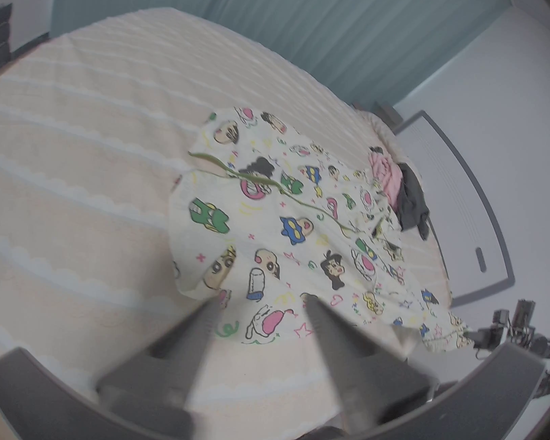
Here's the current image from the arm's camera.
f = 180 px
Q1. Which is further into the scene, pixel (258,77) or pixel (410,142)?
A1. Pixel (410,142)

Q2. Which is further into the scene, pixel (218,57) or pixel (147,305)?
A2. Pixel (218,57)

Q3. Which is further into the scene, pixel (217,348) or pixel (330,267)?
A3. Pixel (330,267)

Q4. Work out how far pixel (118,312) is from the camera's viewpoint.
A4. 102 mm

